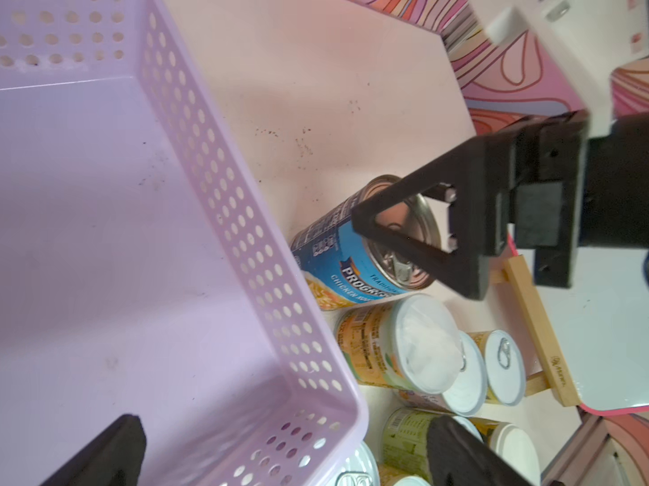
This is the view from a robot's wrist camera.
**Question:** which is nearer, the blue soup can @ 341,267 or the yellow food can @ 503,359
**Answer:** the blue soup can

